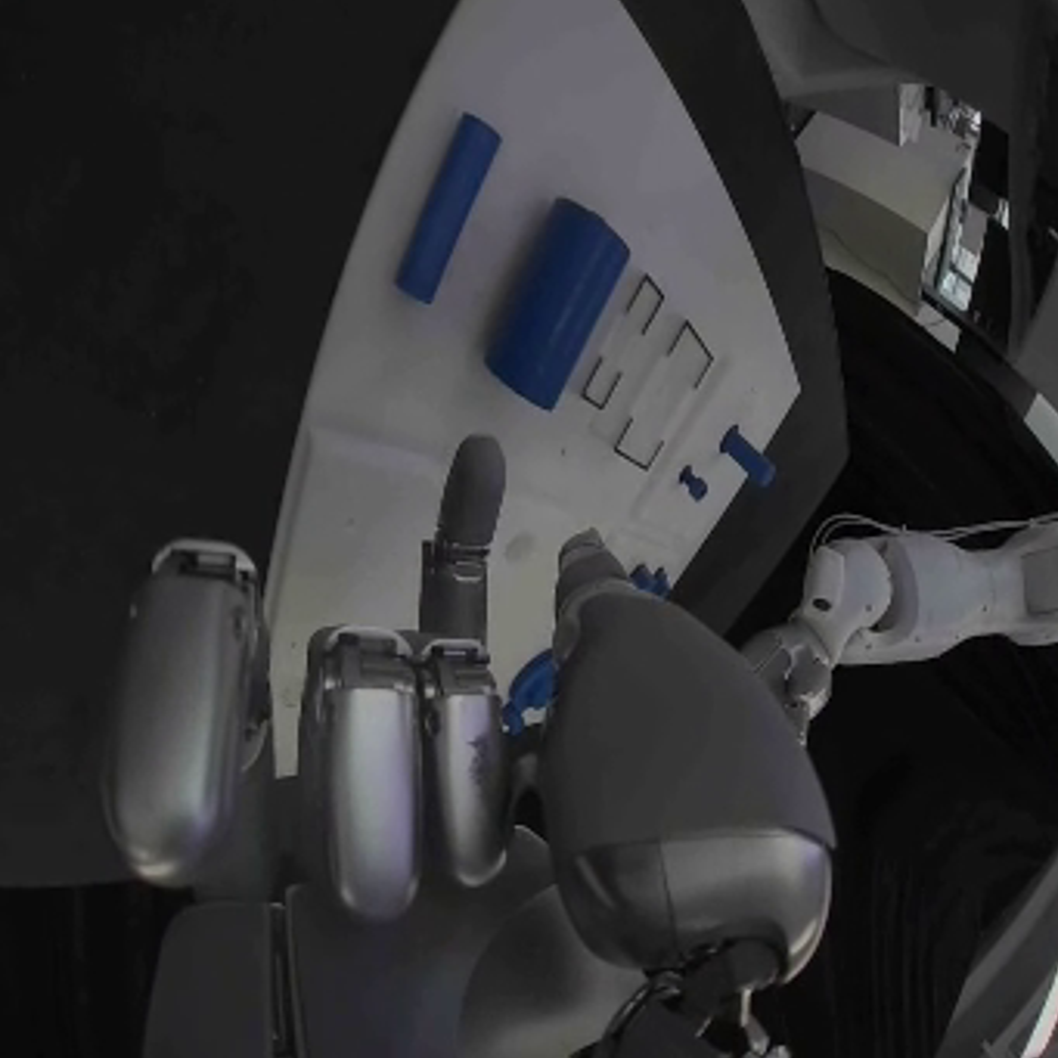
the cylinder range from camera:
13.3 cm.
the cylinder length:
5.8 cm.
